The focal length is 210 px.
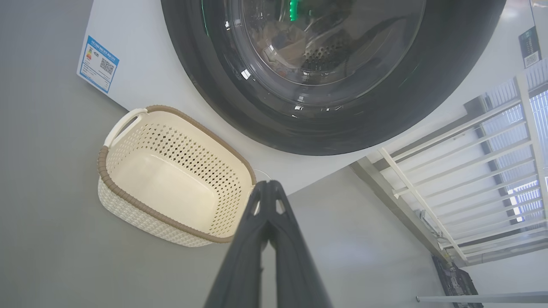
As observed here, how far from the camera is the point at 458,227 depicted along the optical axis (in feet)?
5.729

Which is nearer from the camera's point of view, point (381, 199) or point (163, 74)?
point (163, 74)

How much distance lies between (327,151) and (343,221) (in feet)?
2.357

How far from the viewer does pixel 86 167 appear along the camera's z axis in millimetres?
390

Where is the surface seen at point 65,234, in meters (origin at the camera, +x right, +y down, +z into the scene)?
(-0.341, 0.137, 0.320)

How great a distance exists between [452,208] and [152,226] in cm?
208.8

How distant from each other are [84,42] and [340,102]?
51.0 cm

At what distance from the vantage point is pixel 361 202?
1305 mm

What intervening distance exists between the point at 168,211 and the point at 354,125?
0.432m

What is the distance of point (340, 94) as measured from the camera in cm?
38.8

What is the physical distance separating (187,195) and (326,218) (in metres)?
0.624

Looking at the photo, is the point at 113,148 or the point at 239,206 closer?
the point at 113,148

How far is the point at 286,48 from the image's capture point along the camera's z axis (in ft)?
1.226

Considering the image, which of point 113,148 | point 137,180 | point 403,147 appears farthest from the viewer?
point 403,147

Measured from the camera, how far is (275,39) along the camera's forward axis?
1.206 feet

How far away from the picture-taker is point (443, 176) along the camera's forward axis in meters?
1.434

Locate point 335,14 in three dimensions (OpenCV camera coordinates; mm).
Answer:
(97, -216, 324)

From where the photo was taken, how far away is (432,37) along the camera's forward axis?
0.286 meters

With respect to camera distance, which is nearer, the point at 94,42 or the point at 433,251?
the point at 94,42

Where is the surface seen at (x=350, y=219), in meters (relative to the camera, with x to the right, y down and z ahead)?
(0.393, 0.361, 1.068)

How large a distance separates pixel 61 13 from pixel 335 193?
121.0 cm

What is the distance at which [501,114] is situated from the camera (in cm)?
109.6

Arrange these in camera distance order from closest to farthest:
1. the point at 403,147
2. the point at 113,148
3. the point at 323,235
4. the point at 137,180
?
the point at 113,148 → the point at 137,180 → the point at 323,235 → the point at 403,147
